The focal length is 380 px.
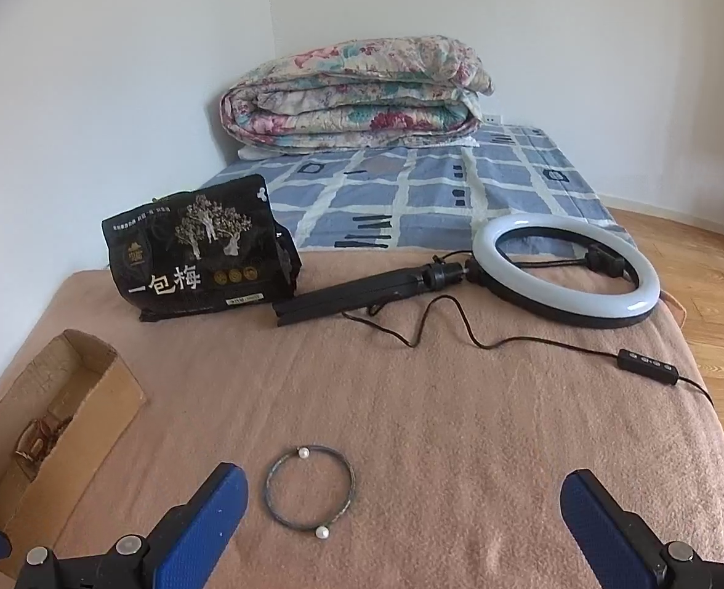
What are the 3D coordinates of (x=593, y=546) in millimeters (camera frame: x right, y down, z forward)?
(58, 62, 67)

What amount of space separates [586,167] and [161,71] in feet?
4.996

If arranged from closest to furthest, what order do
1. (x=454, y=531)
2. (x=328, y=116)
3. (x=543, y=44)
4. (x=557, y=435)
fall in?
(x=454, y=531) → (x=557, y=435) → (x=328, y=116) → (x=543, y=44)

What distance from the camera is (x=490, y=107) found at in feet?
4.194

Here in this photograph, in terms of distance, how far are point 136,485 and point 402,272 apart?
34.1 cm

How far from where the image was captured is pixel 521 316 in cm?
37.0

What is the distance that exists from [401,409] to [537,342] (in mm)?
153

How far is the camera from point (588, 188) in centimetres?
70.8

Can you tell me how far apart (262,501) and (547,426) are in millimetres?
230

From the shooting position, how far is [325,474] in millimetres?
257

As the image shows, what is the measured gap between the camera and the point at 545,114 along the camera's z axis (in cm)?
123.0

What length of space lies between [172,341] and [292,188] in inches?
18.71

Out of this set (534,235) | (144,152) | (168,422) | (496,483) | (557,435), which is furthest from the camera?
(144,152)

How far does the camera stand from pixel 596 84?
1.088 metres

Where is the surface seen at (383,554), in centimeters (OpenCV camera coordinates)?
(1.1, 16.5, 20.1)

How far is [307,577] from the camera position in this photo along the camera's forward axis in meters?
0.192

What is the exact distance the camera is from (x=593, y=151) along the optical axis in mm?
1251

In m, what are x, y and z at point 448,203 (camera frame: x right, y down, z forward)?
(0.151, -0.167, 0.656)

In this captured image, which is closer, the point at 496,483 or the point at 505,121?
the point at 496,483

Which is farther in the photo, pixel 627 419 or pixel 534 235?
pixel 534 235

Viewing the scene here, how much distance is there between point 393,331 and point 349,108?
0.810 meters

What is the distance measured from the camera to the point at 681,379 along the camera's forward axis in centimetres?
26.9

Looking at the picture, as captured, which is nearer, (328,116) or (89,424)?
(89,424)
